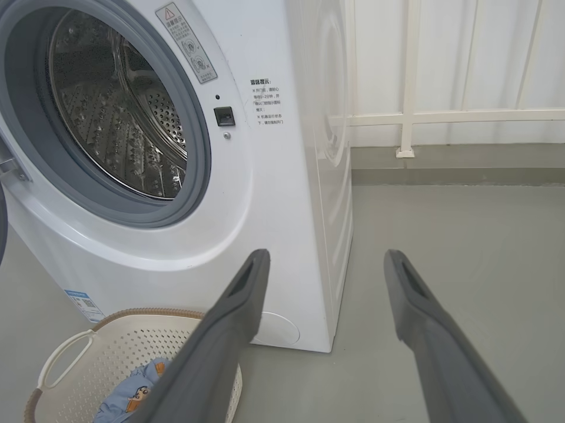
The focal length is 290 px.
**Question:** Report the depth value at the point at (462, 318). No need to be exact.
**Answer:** About 54 cm.

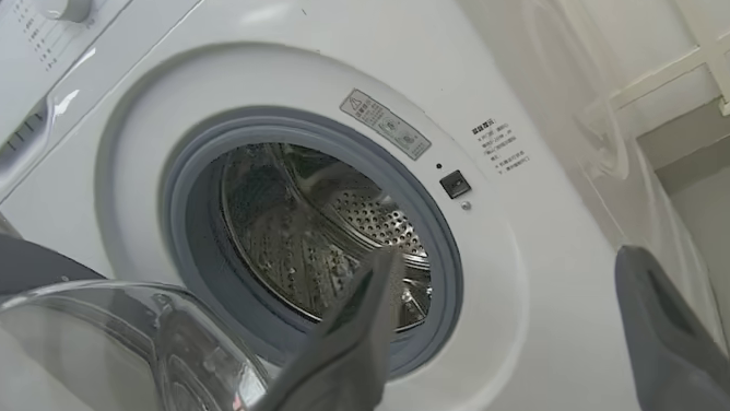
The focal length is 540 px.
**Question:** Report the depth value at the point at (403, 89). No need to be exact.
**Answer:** About 41 cm.

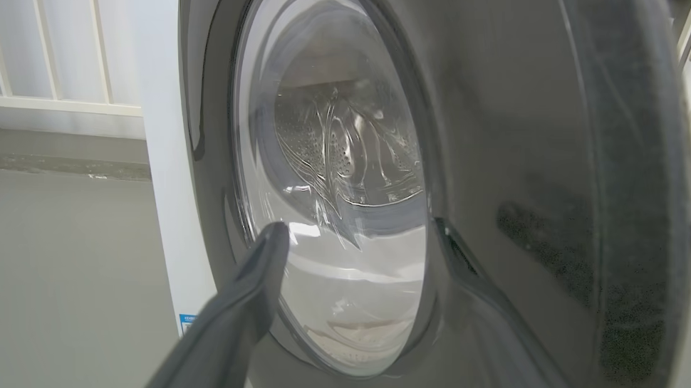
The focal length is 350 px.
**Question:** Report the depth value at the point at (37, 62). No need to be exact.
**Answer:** About 117 cm.

